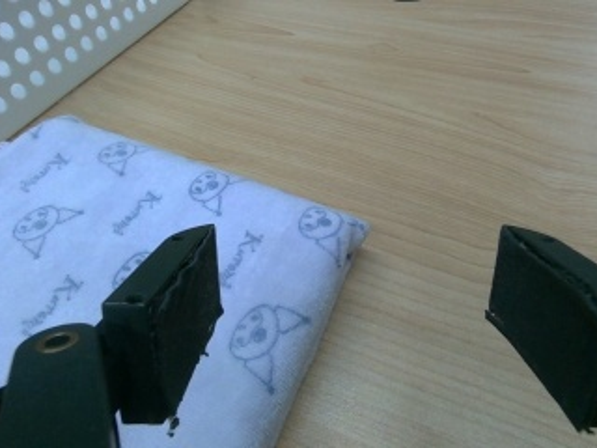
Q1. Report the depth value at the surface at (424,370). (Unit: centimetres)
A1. 15.5 cm

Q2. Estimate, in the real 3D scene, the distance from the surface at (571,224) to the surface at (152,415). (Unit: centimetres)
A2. 19.7 cm

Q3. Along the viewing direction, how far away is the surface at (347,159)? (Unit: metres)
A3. 0.228 m

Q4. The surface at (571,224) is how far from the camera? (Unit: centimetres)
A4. 18.7 cm

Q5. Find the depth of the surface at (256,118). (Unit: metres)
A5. 0.258 m

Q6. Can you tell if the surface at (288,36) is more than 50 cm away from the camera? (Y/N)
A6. N

